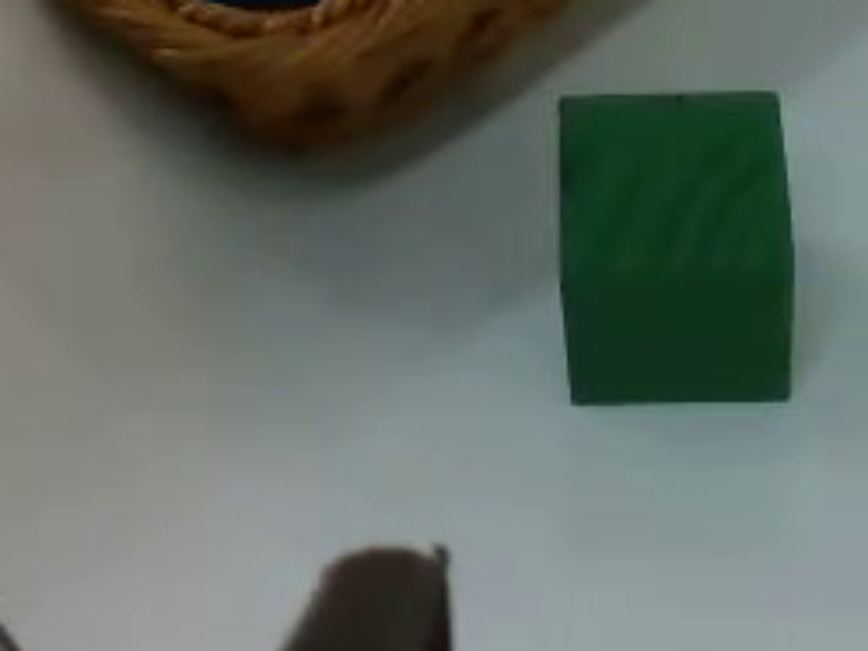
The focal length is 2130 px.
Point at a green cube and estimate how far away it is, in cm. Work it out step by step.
Location: (670, 180)
Endpoints: (677, 96), (677, 400)
Apparent size = 400 - 96 = 304 px
True size ≈ 6.6 cm
Distance = focal length · true size / apparent size = 2130 · 6.6 / 304 = 46.2 cm
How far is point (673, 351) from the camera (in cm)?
45.6
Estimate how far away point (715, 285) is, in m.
0.440
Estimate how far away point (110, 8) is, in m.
0.485
